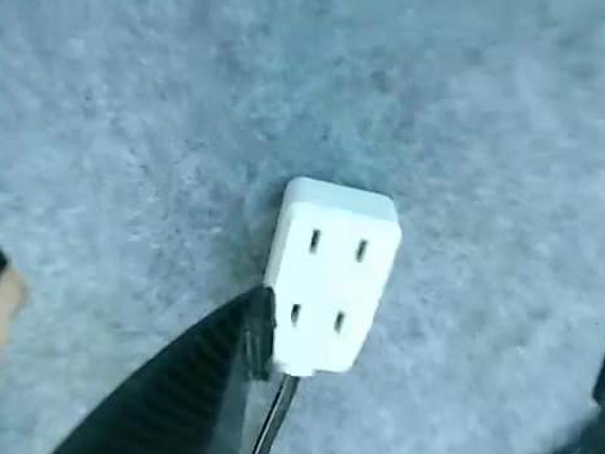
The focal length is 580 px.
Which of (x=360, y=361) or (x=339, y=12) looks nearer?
(x=339, y=12)

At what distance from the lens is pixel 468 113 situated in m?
0.145

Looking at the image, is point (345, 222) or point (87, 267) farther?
point (87, 267)

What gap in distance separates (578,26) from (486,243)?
0.198 ft

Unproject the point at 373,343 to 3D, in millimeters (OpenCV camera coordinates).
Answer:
(21, 35, 175)

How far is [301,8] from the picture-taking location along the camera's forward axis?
13.6 cm

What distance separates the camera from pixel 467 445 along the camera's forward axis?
190 mm

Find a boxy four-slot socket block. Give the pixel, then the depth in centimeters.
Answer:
(331, 280), 14.6 centimeters

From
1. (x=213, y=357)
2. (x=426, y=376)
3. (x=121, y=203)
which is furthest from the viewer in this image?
(x=426, y=376)

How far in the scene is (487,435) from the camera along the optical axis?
0.188 metres

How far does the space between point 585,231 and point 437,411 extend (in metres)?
0.072

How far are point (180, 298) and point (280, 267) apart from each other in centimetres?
4.1

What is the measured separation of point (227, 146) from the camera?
0.497 feet

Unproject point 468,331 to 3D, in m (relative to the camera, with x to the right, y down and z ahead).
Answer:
(0.050, 0.031, 0.172)

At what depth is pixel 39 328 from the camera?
176 millimetres

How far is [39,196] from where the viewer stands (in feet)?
0.518

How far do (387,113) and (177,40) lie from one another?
55 mm

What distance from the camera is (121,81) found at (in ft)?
0.476
